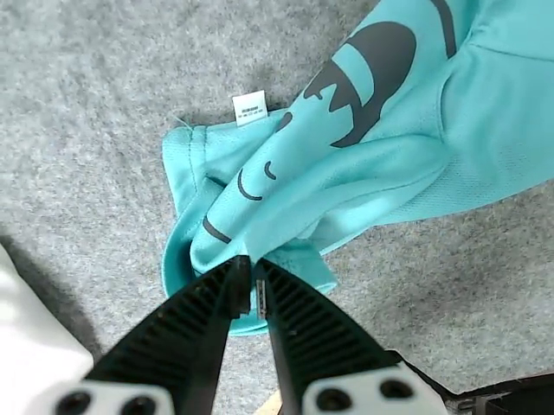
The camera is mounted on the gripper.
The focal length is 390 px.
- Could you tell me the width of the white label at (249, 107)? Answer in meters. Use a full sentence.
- To grasp the white label at (249, 107), the gripper must open about 0.015 meters.
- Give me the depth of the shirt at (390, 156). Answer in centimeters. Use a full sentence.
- Along the camera's viewing axis, the shirt at (390, 156) is 16.8 centimeters out.
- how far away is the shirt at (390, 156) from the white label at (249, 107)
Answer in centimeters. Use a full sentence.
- The distance of the white label at (249, 107) from the shirt at (390, 156) is about 6.6 centimeters.
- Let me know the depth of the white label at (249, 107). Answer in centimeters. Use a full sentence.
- The z-distance from the camera to the white label at (249, 107) is 18.1 centimeters.
